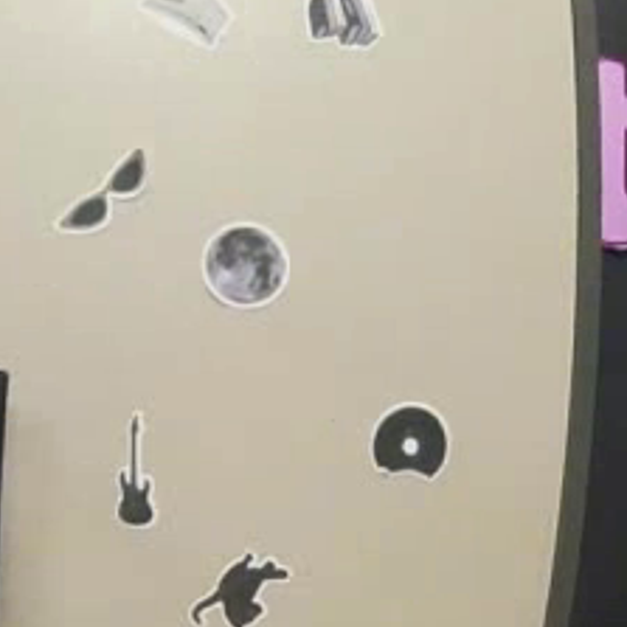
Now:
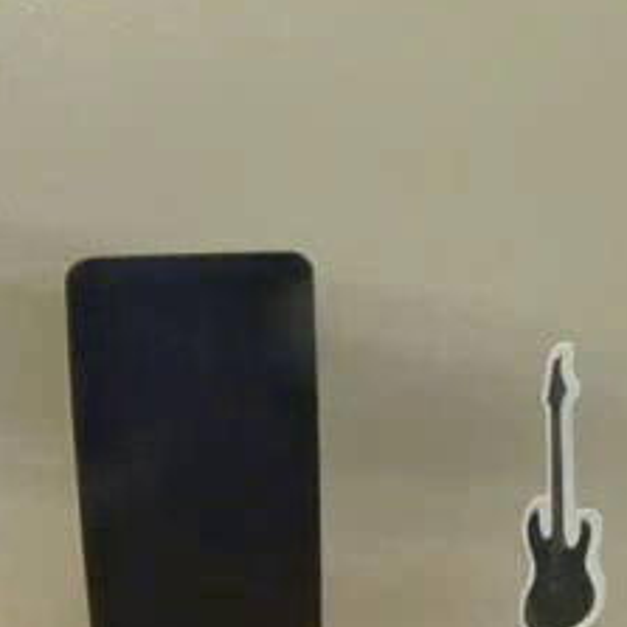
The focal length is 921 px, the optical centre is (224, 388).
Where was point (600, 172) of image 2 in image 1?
[184, 352]
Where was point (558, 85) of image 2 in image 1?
[171, 314]
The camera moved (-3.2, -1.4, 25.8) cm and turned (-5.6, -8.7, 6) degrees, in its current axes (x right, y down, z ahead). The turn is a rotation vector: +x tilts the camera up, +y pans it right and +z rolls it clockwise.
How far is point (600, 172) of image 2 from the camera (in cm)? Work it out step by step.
In image 1: (184, 352)
Lens distortion: too large to triangulate
Depth ≈ 16.9 cm
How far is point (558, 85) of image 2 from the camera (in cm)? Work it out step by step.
In image 1: (171, 314)
Lens distortion: too large to triangulate
Depth ≈ 16.5 cm
